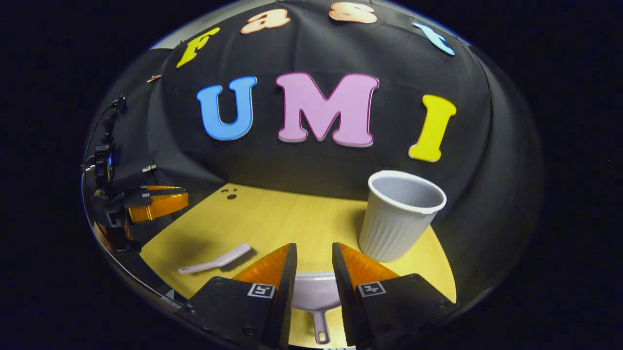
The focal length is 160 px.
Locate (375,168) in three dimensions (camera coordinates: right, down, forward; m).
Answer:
(0.241, -0.043, 0.553)

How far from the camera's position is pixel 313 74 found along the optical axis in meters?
0.371

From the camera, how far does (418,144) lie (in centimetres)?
44.9

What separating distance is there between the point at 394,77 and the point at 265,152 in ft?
1.853

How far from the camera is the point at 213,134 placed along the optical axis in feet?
1.799

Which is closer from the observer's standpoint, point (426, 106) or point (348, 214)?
point (426, 106)

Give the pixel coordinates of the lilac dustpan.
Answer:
(314,296)

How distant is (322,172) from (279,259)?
0.515m

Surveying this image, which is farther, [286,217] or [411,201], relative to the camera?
[286,217]

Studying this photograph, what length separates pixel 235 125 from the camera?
1.693 ft

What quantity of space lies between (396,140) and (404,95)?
0.186 metres

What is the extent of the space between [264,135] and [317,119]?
0.212 m

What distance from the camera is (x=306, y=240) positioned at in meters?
0.504

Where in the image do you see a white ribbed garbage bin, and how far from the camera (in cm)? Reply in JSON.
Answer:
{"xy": [399, 218], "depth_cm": 29.0}

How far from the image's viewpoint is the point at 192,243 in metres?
0.407

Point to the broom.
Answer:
(219, 261)

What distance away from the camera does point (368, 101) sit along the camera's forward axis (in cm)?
40.0

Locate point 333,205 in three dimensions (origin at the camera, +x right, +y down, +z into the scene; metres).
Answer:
(0.093, 0.135, 0.683)

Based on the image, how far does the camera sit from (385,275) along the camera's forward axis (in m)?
0.077
